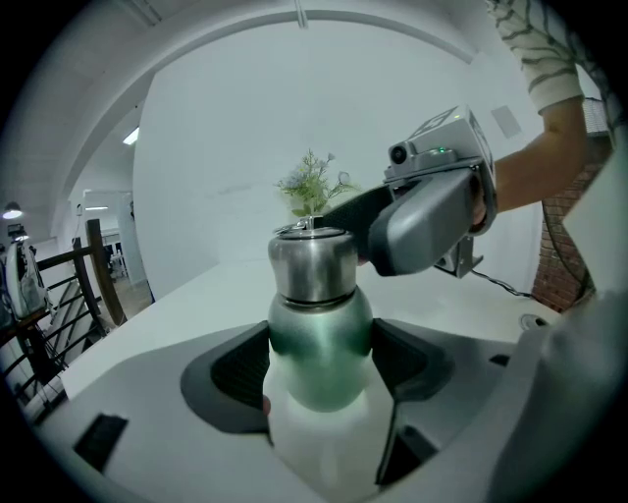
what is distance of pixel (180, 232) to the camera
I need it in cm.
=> 53 centimeters
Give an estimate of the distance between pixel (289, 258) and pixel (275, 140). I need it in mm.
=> 576 millimeters
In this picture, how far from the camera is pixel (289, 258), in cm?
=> 8 centimeters
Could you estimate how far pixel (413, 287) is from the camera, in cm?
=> 28 centimeters
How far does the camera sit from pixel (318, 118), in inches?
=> 17 inches
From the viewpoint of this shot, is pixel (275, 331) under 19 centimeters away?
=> yes
